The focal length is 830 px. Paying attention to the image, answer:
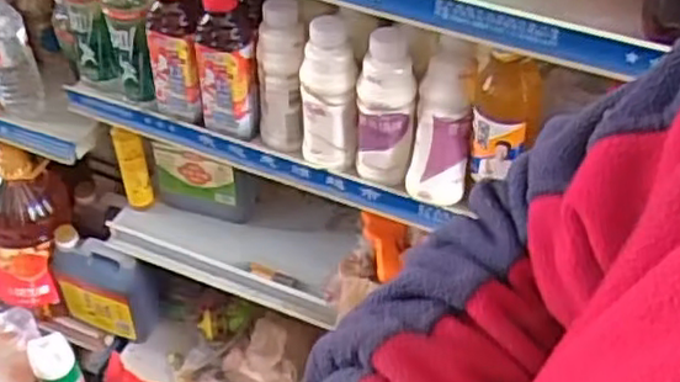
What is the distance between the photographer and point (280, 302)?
3.932 feet

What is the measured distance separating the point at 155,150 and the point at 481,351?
934 millimetres

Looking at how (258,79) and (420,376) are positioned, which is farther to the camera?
(258,79)

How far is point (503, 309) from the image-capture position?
0.352 meters

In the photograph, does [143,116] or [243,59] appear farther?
[143,116]

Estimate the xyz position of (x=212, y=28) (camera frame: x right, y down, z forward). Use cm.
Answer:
(-14.7, -18.5, 93.4)

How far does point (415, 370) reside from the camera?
0.332 m

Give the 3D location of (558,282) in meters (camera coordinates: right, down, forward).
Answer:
(0.086, 0.037, 0.336)

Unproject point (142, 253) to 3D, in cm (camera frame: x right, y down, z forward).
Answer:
(-30.6, 9.6, 125.4)

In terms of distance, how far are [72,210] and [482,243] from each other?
3.750 ft

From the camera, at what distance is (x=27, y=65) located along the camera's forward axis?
1232 mm

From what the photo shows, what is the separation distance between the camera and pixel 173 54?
0.969m

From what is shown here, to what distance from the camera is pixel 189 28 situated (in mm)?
960

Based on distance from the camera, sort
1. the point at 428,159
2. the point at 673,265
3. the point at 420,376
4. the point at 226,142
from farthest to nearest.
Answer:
the point at 226,142, the point at 428,159, the point at 420,376, the point at 673,265

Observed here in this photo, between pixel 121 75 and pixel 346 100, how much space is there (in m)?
0.310

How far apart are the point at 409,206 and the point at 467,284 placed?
591 millimetres

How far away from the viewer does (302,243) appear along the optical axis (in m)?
1.257

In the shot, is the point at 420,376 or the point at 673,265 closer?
the point at 673,265

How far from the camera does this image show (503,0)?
2.511 ft

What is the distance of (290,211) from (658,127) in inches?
38.79

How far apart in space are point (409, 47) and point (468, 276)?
1.794ft

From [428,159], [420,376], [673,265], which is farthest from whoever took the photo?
[428,159]

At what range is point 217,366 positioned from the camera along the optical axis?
1.379 meters
